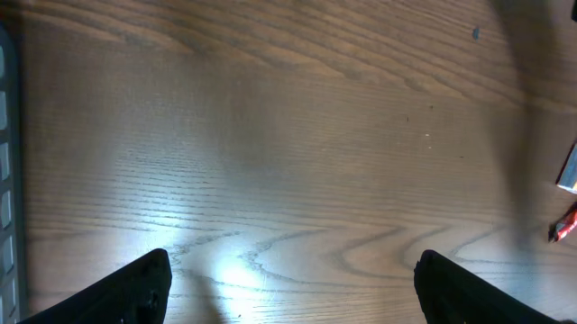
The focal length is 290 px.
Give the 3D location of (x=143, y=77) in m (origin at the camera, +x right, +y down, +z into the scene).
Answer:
(-0.137, -0.079, 0.270)

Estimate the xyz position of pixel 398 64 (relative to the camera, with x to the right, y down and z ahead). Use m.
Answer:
(0.128, -0.116, 0.345)

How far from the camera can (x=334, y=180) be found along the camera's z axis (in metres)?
0.351

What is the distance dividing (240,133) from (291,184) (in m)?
0.083

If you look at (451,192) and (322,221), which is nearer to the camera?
(322,221)

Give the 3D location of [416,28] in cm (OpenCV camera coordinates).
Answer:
(14.7, -15.8, 34.3)

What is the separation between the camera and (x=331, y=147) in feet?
1.118

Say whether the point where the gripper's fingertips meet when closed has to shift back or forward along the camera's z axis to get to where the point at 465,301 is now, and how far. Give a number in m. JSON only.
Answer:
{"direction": "back", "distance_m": 0.026}

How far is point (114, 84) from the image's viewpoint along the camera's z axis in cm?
26.4

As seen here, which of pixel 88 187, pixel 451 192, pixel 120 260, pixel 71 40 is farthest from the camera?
pixel 451 192

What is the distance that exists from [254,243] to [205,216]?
0.215 ft

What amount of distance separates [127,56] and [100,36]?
0.025m

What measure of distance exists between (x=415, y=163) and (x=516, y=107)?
181 mm

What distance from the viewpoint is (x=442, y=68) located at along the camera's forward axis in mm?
364

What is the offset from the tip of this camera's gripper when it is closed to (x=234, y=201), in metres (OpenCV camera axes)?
(-0.060, 0.008, 0.224)

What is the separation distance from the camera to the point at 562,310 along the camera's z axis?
0.550m

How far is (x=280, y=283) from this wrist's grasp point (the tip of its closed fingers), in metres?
0.286

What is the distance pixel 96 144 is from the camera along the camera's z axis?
10.60 inches

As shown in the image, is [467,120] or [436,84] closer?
[436,84]

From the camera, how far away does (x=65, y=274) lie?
0.283 meters

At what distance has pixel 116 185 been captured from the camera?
281mm

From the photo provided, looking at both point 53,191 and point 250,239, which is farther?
point 250,239

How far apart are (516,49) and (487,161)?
156mm

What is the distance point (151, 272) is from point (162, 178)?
0.747 ft

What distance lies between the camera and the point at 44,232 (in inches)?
10.66

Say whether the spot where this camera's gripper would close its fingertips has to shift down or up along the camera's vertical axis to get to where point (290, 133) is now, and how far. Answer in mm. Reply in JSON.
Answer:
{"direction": "up", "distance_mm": 66}

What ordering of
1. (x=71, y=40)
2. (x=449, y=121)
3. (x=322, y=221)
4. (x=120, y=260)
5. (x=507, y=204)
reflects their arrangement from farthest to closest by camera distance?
1. (x=507, y=204)
2. (x=449, y=121)
3. (x=322, y=221)
4. (x=120, y=260)
5. (x=71, y=40)
